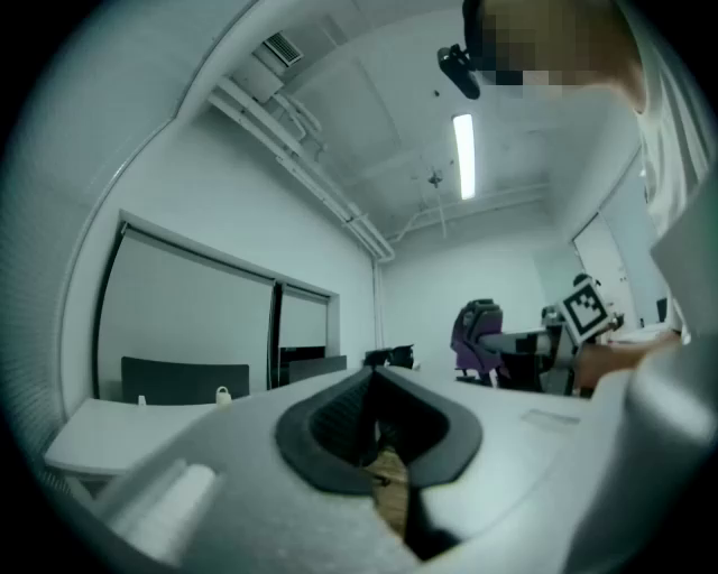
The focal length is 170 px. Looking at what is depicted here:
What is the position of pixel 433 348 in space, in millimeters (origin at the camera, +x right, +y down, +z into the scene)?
(1181, 1060, 2681)

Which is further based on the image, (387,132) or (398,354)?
(387,132)

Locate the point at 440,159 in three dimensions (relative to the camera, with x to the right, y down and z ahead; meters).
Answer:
(1.130, -1.889, 2.053)

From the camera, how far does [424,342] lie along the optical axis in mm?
2774

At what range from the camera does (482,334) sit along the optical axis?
232mm

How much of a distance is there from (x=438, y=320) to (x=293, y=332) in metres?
2.308

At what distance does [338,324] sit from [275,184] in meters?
1.760

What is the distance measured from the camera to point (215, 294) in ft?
3.382

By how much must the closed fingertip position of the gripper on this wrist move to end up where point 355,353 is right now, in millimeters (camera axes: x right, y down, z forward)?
(-135, 878, 2124)

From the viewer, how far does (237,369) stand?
36.01 inches

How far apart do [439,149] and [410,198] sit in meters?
1.009

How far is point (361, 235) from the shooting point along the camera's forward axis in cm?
267.7

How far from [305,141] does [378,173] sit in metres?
1.166

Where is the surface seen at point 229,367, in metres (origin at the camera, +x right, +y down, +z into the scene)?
(-0.882, 0.531, 0.873)

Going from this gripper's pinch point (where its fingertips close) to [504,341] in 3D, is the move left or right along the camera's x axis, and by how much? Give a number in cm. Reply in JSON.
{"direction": "right", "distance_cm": 19.5}

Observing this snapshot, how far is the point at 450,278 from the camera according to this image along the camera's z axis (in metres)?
2.853

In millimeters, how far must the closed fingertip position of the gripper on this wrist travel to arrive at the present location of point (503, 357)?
223

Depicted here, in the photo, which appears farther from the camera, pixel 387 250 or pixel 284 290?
pixel 387 250

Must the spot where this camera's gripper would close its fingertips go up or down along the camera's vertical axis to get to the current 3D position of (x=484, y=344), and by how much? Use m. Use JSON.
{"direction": "down", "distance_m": 0.037}

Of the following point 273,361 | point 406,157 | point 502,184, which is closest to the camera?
point 273,361

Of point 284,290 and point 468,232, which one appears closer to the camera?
point 284,290

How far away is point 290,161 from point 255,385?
2037 mm

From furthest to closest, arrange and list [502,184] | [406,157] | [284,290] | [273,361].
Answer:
[502,184], [406,157], [284,290], [273,361]

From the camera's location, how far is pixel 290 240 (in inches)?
62.98

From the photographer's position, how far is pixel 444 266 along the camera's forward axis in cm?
295.5

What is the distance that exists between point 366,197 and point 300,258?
1784 millimetres

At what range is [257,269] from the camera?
51.85 inches
